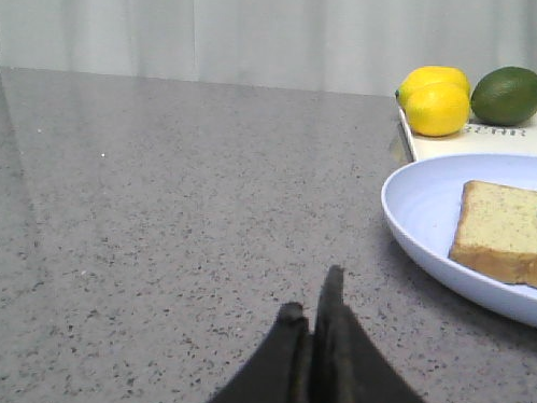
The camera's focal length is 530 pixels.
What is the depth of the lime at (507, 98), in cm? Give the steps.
Real span ≈ 6.6 cm
Opposite edges: (498, 69), (516, 123)
Span in the image = √((516 − 498)² + (123 − 69)²) = 57 px
Distance = focal length × real span / span in the image = 530 × 6.6 / 57 = 61.4 cm
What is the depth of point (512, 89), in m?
0.596
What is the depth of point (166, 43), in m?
0.746
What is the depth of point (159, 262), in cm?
30.2
